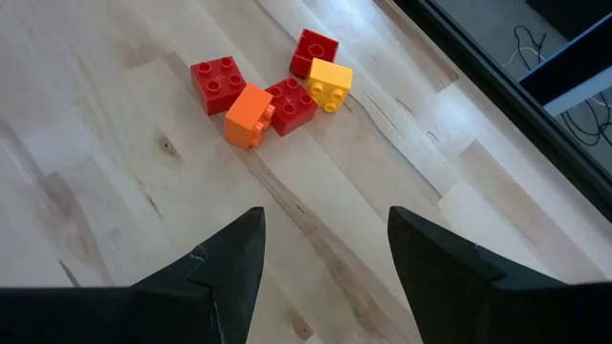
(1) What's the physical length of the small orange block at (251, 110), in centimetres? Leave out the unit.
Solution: 4.2
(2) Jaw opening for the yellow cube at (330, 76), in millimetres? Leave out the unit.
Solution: 31
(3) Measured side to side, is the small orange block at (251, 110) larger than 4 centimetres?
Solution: No.
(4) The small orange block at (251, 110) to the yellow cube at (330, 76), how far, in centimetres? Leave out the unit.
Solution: 6.6
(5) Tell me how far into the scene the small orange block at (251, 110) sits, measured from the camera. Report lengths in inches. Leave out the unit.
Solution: 8.0
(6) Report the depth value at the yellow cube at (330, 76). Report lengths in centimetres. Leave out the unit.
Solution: 22.9
